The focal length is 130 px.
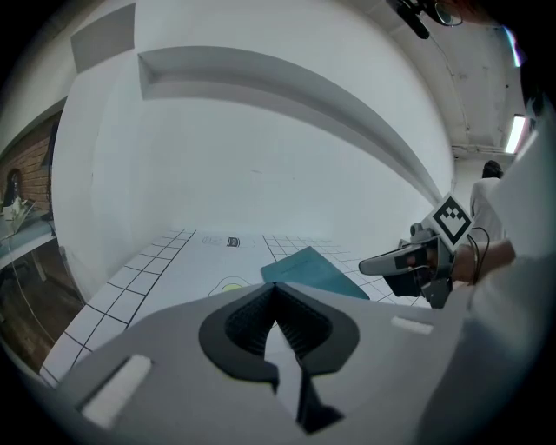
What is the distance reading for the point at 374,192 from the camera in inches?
29.95

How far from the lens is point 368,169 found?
69.3 centimetres

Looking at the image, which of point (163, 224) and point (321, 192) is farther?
point (321, 192)

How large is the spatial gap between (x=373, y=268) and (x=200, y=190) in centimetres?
58.4

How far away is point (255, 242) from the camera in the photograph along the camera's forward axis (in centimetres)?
51.1

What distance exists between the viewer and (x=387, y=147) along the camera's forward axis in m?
0.701

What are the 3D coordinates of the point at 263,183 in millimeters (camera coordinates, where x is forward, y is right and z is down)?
(543, -56, -158)

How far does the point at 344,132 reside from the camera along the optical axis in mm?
583

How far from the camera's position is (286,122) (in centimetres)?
49.4

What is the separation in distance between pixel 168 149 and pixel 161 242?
35.8 centimetres

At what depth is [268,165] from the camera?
1.734 ft

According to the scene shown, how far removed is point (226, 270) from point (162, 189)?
0.436 metres

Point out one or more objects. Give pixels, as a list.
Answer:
- notebook (314, 270)

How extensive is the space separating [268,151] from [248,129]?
0.408ft

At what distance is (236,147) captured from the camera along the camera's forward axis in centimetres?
47.1

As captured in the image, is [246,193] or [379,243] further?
[379,243]

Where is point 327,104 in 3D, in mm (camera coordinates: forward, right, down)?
(506, 257, -586)

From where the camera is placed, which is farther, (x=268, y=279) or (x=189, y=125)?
(x=189, y=125)
